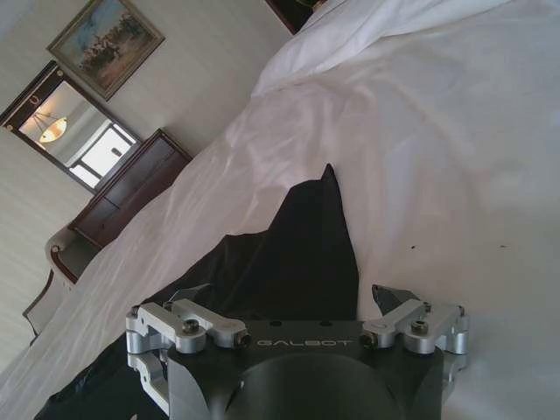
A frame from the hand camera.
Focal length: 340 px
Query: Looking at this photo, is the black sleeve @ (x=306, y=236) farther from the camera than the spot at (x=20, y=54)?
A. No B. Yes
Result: A
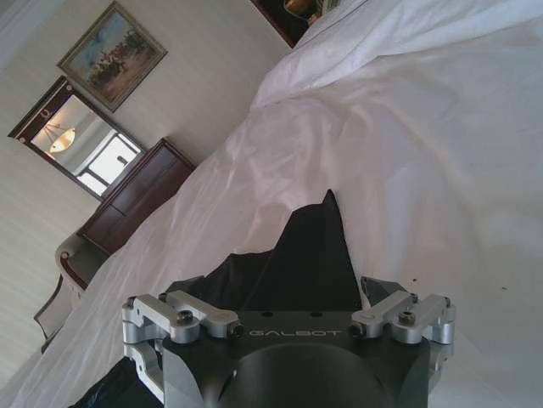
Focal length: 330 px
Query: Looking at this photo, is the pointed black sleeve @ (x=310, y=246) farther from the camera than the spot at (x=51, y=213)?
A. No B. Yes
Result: A
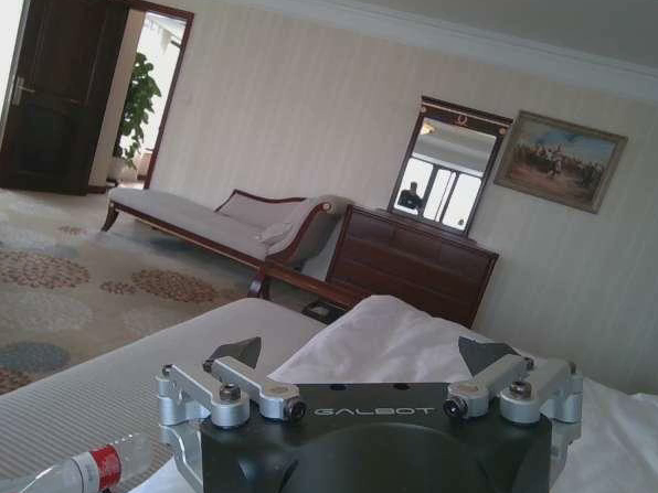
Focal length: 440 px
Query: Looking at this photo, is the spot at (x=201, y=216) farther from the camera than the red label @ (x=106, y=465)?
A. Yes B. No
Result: A
